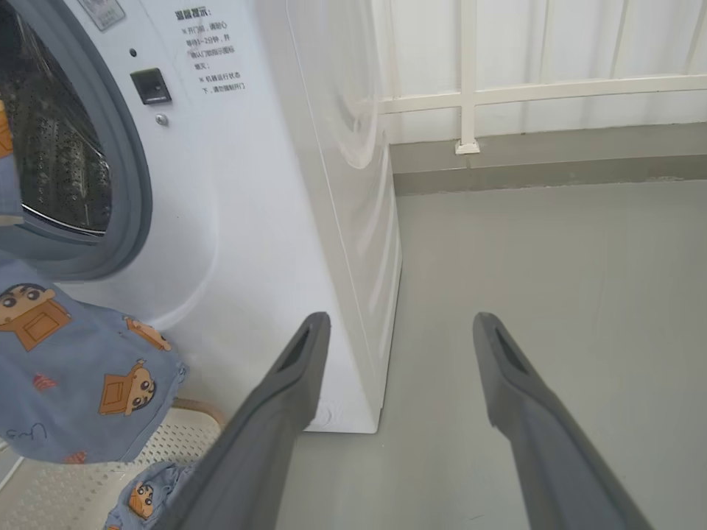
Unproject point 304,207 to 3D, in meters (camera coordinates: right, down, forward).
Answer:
(-0.035, -0.042, 0.270)

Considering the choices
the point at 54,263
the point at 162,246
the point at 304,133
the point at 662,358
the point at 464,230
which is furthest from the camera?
the point at 464,230

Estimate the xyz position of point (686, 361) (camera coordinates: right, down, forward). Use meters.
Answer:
(0.470, 0.138, 0.462)

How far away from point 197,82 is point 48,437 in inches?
11.18

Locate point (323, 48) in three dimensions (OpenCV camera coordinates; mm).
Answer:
(-24, -178, 300)

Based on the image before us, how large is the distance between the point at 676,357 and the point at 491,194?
55.9 cm

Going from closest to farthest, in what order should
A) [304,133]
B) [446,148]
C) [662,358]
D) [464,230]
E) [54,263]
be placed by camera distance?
[304,133] → [54,263] → [662,358] → [464,230] → [446,148]

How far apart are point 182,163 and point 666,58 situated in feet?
3.642

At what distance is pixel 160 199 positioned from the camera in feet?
1.027

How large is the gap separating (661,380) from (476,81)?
2.588ft

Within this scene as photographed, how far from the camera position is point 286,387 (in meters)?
0.078

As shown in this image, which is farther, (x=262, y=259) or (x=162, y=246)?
(x=162, y=246)

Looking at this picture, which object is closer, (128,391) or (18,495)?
(128,391)

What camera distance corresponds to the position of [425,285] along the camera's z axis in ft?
2.294

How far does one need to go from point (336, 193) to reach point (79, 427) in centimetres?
28.2

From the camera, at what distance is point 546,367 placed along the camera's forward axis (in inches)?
20.02

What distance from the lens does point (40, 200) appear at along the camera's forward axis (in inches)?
21.71

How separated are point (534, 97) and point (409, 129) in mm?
338

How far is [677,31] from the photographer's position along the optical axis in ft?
2.468

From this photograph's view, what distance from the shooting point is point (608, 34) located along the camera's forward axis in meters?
0.792

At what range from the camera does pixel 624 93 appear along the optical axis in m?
0.825

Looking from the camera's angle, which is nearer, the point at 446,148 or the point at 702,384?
the point at 702,384

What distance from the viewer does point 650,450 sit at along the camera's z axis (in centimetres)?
39.1
